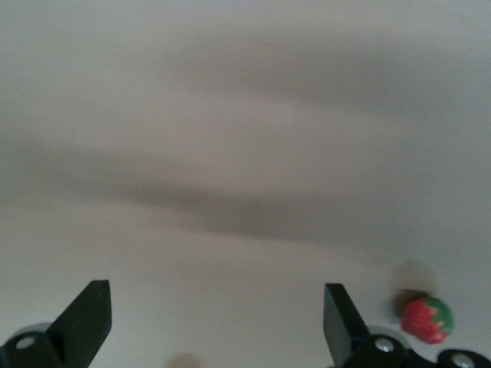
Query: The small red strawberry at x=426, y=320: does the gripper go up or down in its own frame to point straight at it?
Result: Down.
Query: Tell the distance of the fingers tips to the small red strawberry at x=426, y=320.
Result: 17.6 centimetres.
